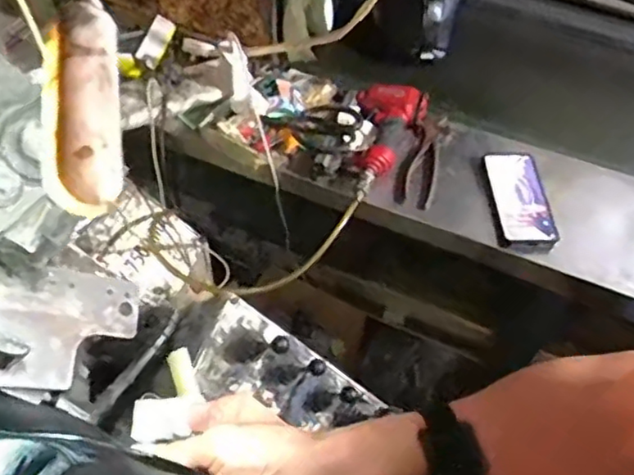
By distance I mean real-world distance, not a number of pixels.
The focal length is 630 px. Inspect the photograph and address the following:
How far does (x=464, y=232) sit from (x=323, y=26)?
55.4cm

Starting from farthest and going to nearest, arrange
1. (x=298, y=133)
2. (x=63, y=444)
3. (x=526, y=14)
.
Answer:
(x=526, y=14), (x=298, y=133), (x=63, y=444)

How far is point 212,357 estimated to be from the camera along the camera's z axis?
2.650 feet

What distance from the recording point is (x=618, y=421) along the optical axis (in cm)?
41.6

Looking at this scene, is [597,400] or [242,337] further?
[242,337]

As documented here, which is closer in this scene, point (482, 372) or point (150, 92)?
point (150, 92)

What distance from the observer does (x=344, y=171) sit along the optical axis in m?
1.015

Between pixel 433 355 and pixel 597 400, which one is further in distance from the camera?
pixel 433 355

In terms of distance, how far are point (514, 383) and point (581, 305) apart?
553mm

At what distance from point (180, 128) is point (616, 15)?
3.026 ft

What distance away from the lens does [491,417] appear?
44.3 centimetres

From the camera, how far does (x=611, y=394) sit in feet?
1.366

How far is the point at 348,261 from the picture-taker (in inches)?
63.31

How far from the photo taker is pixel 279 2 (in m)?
1.097

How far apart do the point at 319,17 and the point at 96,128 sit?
1.117 metres

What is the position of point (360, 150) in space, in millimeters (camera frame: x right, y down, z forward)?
(69, -140, 1015)

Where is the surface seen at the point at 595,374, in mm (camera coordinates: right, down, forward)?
(185, 91, 421)

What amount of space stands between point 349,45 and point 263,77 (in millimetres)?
257

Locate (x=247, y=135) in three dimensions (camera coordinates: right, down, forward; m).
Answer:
(-0.113, -0.166, 1.034)

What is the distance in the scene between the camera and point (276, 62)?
3.798 ft

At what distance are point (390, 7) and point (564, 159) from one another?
1.415ft

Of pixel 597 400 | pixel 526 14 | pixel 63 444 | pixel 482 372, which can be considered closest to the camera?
pixel 63 444

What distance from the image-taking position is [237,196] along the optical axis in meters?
1.729
